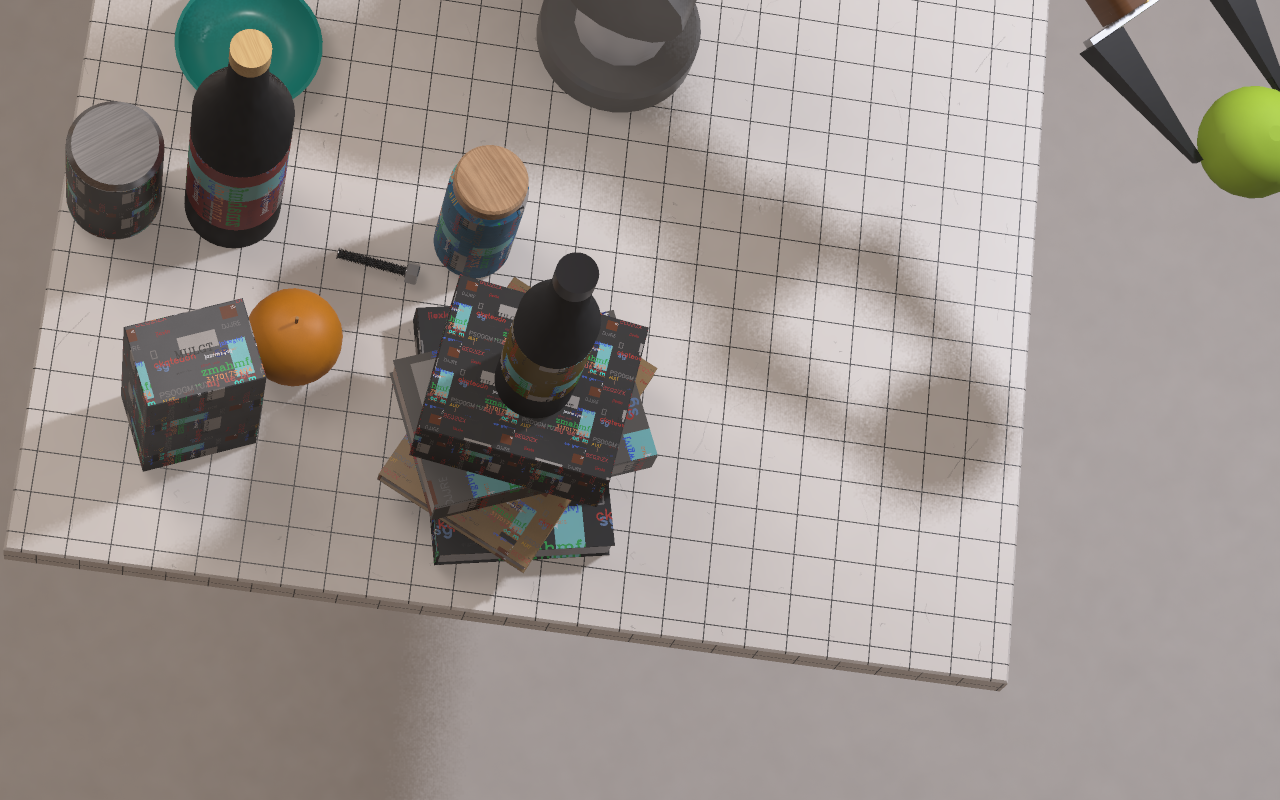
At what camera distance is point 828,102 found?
9.166 ft

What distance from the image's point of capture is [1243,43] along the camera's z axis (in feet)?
8.27

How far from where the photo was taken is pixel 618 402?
8.303 ft

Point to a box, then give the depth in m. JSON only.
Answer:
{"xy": [192, 384], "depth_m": 2.465}

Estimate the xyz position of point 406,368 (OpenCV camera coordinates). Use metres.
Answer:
(-0.178, -0.024, 2.586)

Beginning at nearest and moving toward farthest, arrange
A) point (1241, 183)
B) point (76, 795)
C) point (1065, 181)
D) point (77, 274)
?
point (1241, 183) < point (77, 274) < point (76, 795) < point (1065, 181)

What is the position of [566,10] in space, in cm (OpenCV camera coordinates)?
(-5.9, -31.5, 274.4)

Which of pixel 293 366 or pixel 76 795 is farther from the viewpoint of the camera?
pixel 76 795

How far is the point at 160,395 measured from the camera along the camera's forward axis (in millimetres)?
2458

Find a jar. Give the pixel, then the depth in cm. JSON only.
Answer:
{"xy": [481, 211], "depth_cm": 256.5}

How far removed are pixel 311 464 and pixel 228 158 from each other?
0.872ft

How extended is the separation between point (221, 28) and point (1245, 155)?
827 mm

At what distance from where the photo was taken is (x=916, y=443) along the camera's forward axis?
2712 mm

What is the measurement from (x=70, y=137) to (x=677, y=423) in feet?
1.72

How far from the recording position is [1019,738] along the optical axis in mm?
3564

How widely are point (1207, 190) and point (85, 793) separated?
4.608ft

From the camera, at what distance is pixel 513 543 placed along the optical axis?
8.491ft

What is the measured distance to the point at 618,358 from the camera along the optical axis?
100.06 inches

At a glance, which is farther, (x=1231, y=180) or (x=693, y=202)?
(x=693, y=202)
